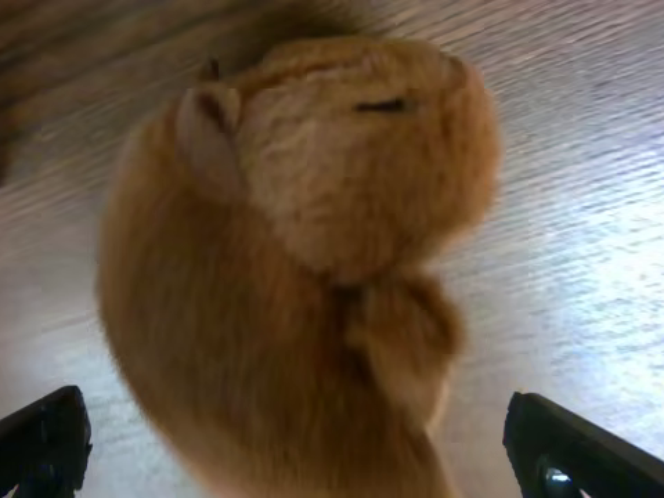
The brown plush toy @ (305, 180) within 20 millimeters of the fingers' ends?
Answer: Nope.
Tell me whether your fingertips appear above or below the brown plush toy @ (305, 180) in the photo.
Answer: Below.
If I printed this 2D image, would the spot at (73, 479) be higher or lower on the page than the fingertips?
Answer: Lower.
